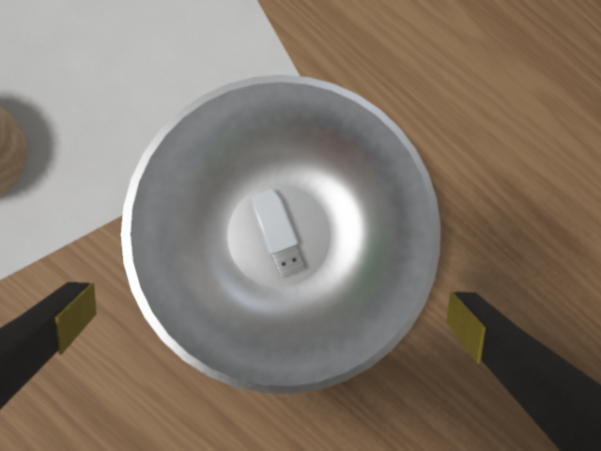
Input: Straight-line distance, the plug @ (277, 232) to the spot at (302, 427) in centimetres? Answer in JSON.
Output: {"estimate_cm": 9.3}
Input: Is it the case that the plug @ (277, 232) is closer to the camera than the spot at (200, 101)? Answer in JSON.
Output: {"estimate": false}
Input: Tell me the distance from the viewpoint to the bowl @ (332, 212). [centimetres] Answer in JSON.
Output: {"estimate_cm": 22.7}
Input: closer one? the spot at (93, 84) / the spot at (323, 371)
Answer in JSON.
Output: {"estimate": "spot at (323, 371)"}
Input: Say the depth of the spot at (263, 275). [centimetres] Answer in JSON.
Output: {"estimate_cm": 22.1}
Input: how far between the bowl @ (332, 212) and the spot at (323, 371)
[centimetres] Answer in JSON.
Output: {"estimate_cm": 7.5}
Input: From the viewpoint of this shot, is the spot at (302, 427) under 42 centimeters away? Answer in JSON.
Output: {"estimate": true}
